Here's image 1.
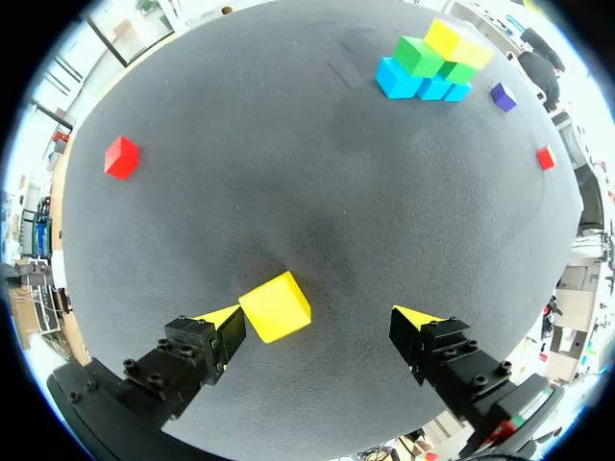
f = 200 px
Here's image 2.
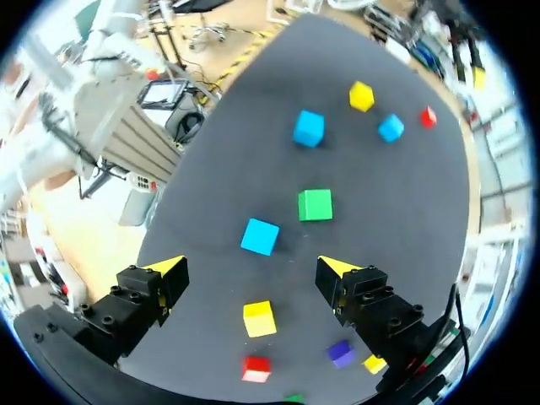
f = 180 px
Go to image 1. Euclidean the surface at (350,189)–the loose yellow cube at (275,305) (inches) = 3.5
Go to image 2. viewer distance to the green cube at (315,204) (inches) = 6.8
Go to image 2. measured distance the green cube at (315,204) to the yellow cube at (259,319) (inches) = 5.2
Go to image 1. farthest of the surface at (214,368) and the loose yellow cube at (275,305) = loose yellow cube at (275,305)
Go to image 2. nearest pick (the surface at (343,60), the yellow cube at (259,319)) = yellow cube at (259,319)
